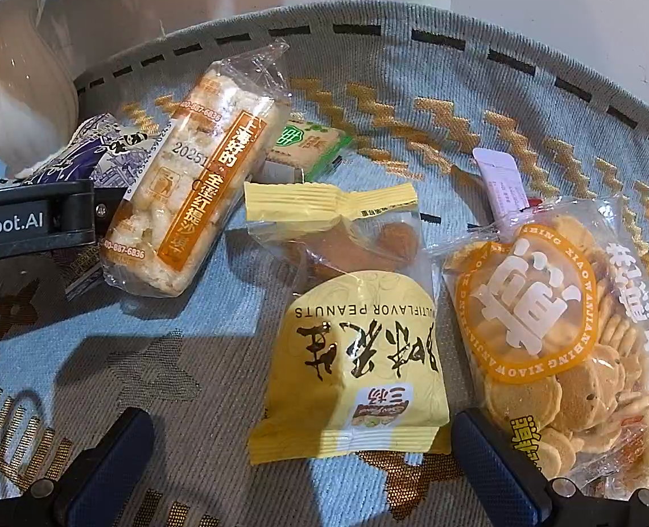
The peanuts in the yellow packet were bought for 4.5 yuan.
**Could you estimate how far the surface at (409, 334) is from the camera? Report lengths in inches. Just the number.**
4

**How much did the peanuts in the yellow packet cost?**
The peanuts cost 4.5 yuan.

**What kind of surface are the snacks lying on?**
A patterned blue and grey fabric

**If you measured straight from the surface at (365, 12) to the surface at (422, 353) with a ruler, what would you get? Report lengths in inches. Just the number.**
6

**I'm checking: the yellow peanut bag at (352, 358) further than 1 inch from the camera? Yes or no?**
Yes

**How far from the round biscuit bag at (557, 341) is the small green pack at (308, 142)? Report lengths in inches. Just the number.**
5

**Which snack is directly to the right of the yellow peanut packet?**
The clear bag of round biscuits

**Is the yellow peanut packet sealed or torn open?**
The yellow peanut packet looks sealed.

